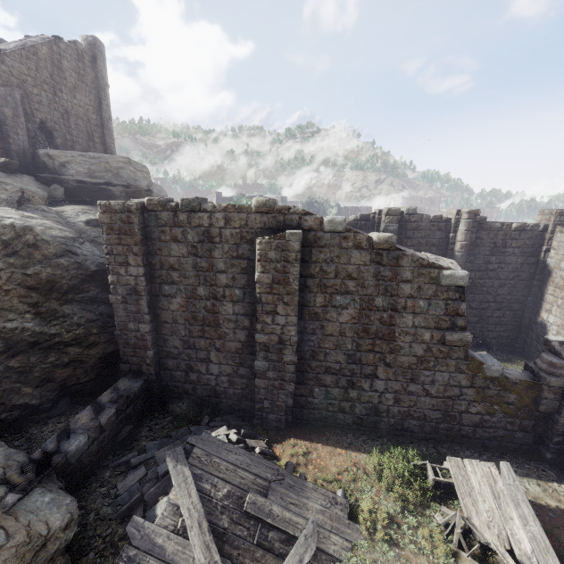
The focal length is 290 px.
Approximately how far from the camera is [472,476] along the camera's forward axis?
7348 mm

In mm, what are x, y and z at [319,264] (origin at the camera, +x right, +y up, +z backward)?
(1134, 527, -8715)

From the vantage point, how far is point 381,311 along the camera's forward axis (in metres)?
8.82

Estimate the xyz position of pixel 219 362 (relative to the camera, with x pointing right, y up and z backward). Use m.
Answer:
(-2.22, -2.86, -10.10)

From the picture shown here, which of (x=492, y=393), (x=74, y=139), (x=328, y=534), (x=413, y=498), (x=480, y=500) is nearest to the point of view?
(x=328, y=534)

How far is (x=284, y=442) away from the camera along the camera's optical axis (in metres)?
9.26

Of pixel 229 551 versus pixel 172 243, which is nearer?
pixel 229 551

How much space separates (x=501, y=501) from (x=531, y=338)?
1377cm

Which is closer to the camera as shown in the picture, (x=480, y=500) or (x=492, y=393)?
(x=480, y=500)

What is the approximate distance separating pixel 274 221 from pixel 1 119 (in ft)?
64.5

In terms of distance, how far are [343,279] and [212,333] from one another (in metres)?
4.75

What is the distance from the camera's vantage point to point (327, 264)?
868 cm

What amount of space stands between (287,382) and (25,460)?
685cm

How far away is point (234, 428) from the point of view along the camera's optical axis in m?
9.37

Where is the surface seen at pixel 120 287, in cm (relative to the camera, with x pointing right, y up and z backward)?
(-534, -20, -950)

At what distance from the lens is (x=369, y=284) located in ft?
28.4

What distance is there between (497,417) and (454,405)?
136 centimetres

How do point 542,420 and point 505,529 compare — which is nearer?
point 505,529

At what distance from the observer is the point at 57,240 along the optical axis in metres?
9.92

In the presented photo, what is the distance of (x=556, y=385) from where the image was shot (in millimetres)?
8478

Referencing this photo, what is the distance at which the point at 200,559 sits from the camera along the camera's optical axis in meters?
5.26

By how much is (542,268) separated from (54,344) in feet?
77.3

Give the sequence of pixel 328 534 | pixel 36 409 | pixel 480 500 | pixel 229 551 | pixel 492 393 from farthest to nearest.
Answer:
pixel 36 409 → pixel 492 393 → pixel 480 500 → pixel 328 534 → pixel 229 551
